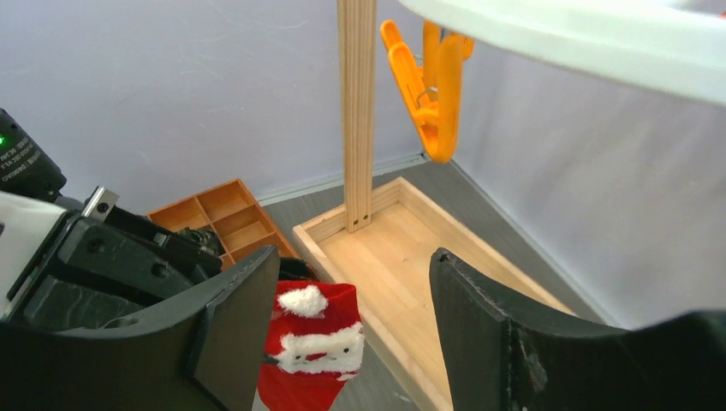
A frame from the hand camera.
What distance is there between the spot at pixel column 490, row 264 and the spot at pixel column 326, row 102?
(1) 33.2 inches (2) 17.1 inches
2

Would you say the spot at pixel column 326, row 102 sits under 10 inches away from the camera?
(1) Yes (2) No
2

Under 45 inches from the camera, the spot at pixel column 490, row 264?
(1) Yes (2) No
1

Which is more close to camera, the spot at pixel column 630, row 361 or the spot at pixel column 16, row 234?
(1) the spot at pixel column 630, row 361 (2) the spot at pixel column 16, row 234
1

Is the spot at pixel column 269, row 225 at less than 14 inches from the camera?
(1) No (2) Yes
1

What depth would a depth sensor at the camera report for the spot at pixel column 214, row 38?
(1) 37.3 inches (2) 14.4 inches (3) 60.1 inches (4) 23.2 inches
4

